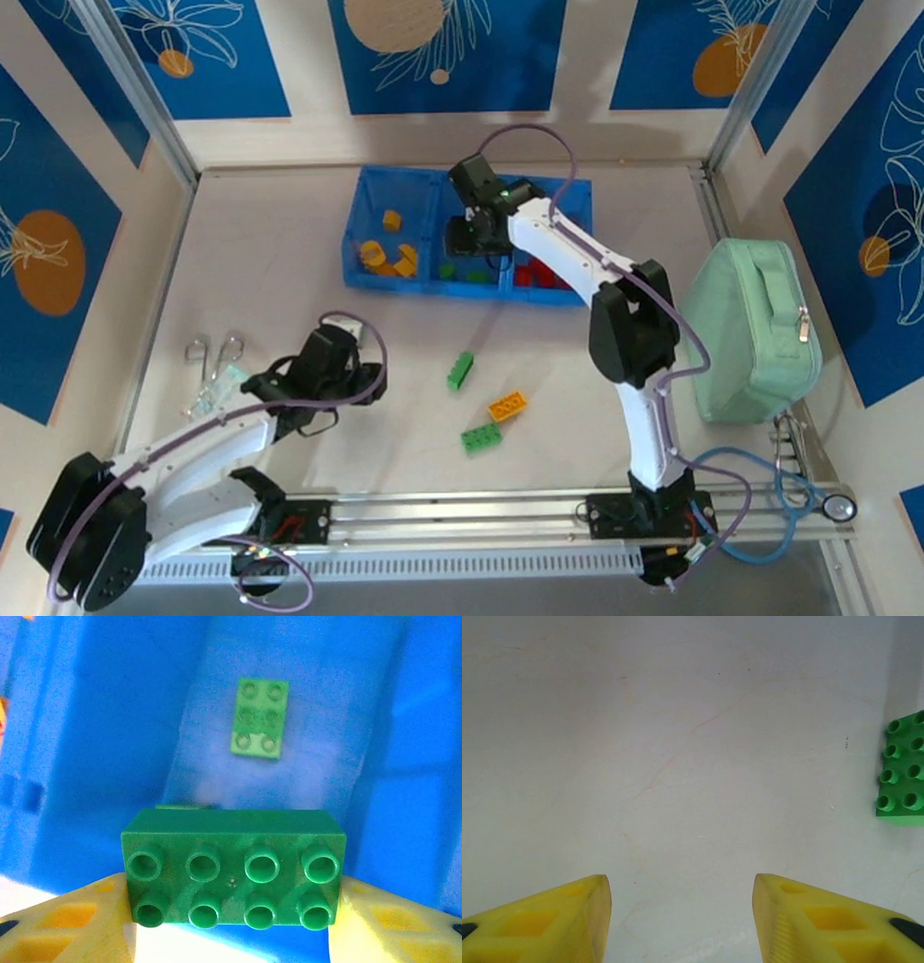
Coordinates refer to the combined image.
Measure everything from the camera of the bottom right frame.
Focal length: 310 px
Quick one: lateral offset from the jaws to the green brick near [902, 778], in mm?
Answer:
124 right
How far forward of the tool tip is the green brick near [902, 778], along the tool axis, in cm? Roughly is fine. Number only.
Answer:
8
